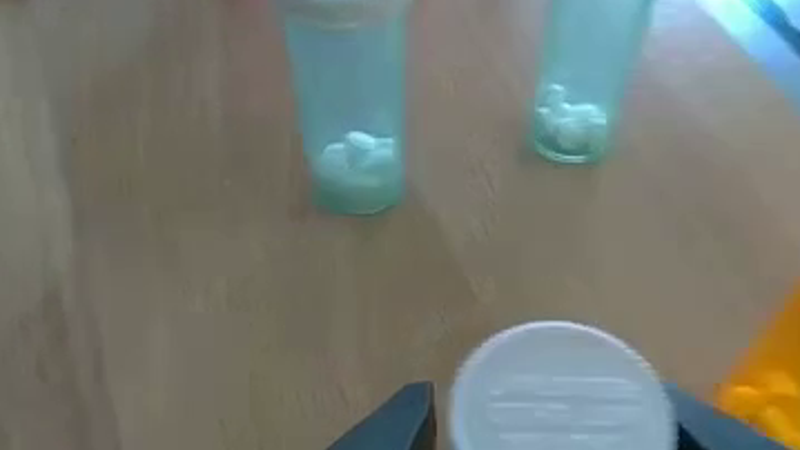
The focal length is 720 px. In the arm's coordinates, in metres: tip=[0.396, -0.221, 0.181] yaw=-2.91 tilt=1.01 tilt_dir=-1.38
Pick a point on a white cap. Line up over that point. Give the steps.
White cap: pixel (560, 406)
Where the gripper would land: (548, 408)
Gap right in the image: about -0.003 m
Gap up in the image: about -0.011 m
Image right, in the arm's axes = (cos(yaw), sin(yaw)) = (cos(-2.91), sin(-2.91)) = (-0.973, -0.230)
Image up, in the arm's axes = (-sin(yaw), cos(yaw)) = (0.230, -0.973)
Move = gap right * image right + gap up * image up = -0.003 * (-0.973, -0.230) + (-0.011) * (0.230, -0.973) = (0.000, 0.011) m
Goal = tip + move = (0.396, -0.221) + (0.000, 0.011) = (0.396, -0.210) m
Distance to move = sqrt(0.000^2 + 0.011^2) = 0.011 m
Lined up already (within 0.02 m)? 0.011 < 0.02, so yes
